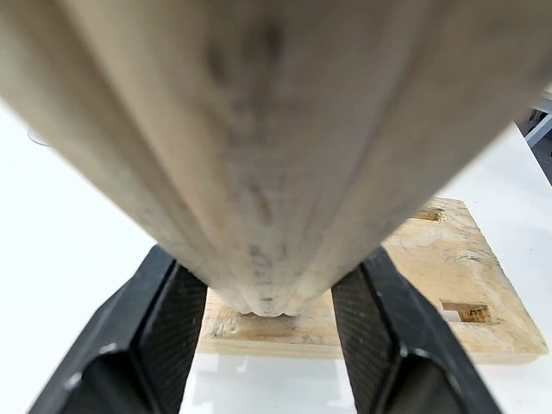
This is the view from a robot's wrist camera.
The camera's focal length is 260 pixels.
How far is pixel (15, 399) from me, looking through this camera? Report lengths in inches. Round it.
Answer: 5 inches.
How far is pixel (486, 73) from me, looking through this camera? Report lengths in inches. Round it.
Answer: 1 inch.
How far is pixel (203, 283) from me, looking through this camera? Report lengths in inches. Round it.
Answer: 3 inches.
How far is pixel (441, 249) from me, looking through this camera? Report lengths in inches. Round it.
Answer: 6 inches.
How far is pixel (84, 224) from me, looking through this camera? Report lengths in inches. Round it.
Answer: 7 inches.
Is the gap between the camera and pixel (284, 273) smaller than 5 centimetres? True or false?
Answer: False.
